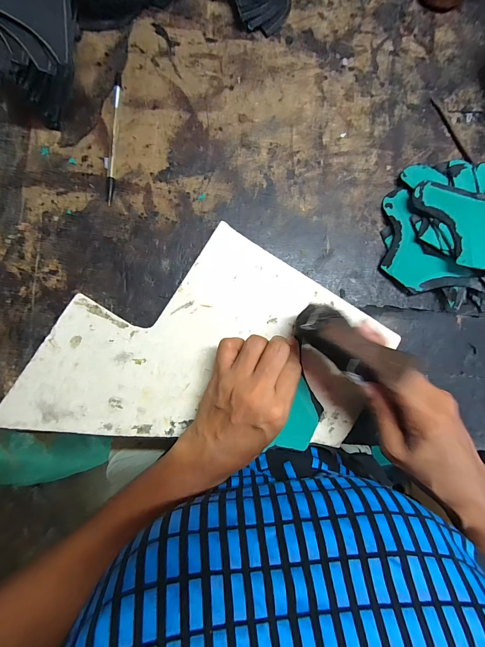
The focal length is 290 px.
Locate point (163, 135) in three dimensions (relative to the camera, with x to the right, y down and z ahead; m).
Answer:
(-0.086, -0.205, 0.315)

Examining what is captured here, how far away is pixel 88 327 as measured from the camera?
0.276m

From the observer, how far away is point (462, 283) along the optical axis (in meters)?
0.308

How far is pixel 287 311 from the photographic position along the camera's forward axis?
0.291 metres

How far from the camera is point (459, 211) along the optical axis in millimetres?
292

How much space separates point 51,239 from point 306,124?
0.305m

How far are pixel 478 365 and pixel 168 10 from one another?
0.527 meters

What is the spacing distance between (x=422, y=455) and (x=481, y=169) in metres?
0.306

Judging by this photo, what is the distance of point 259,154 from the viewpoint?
322 mm

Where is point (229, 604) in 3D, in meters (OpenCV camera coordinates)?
(-0.006, 0.144, 0.148)

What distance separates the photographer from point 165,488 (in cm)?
23.2

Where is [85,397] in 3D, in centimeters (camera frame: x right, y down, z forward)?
(-14.7, 7.0, 27.1)

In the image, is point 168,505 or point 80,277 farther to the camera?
point 80,277

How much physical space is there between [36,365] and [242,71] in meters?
0.380

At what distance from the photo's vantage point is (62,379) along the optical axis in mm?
271

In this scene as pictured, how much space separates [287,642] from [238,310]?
225 mm

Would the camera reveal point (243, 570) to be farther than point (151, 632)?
Yes

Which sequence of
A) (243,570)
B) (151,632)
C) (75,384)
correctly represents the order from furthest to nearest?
(75,384) > (243,570) > (151,632)

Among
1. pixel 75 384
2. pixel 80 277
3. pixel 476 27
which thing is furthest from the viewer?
pixel 476 27

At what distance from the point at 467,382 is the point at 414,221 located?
186 millimetres

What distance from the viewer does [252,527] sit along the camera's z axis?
177 mm

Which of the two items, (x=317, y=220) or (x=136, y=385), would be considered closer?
(x=136, y=385)

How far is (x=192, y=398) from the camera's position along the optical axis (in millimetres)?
280
